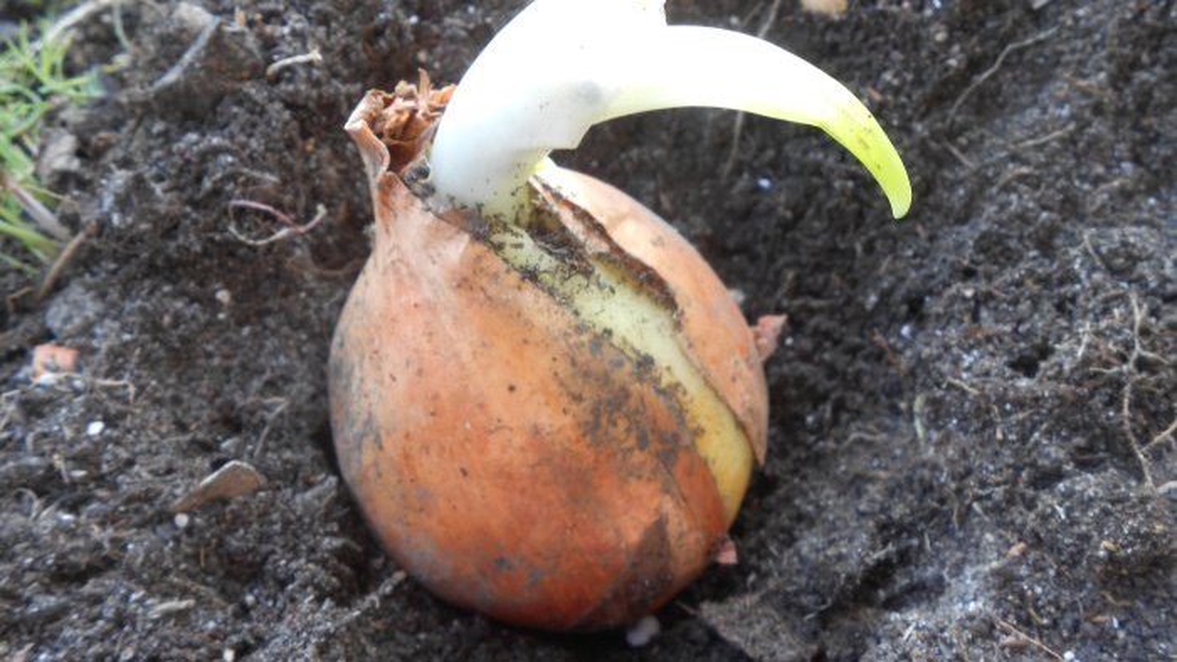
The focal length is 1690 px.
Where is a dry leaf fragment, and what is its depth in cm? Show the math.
Position in the image: (222, 486)
Opposite edges: (172, 508), (259, 472)
Size in the image = √((259 − 172)² + (508 − 472)²) = 94 px
Actual size ≈ 1.4 cm
Depth = focal length × actual size / size in the image = 1690 × 1.4 / 94 = 25.2 cm
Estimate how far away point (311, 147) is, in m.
0.278
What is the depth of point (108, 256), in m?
0.267
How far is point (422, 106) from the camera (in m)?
0.233
